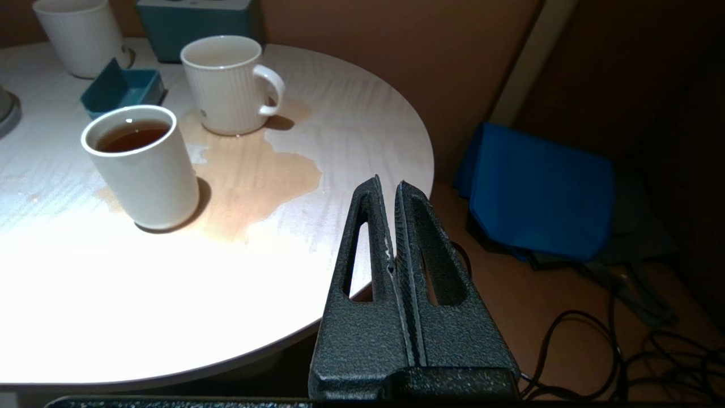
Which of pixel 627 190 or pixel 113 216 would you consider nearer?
pixel 113 216

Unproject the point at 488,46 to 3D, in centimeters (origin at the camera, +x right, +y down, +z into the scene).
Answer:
(23.6, -30.4, 68.8)

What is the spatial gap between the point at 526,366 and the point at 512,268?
0.572 ft

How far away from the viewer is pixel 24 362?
0.875ft

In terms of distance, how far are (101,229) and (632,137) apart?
2.903 feet

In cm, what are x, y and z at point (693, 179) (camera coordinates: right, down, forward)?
(55.7, -4.5, 60.9)

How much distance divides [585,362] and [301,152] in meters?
0.53

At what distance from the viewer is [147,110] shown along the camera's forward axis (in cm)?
32.3

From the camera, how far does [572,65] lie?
0.64m

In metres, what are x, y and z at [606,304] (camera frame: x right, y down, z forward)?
(0.417, 0.168, 0.622)

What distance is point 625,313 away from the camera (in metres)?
0.61

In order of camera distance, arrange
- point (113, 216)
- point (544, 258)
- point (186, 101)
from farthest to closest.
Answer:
point (544, 258) > point (186, 101) > point (113, 216)

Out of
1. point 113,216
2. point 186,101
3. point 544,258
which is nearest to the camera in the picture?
point 113,216

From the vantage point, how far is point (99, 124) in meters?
0.31

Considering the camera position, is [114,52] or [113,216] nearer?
[113,216]

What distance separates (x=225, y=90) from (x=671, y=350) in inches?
29.93

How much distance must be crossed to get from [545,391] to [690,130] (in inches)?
19.69

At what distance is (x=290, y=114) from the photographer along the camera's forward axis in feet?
1.66

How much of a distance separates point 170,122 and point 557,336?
2.033 feet

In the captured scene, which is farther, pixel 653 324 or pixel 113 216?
pixel 653 324

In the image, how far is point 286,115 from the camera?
0.51 m

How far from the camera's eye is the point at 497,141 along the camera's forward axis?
2.271ft

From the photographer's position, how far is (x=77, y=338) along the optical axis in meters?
0.28
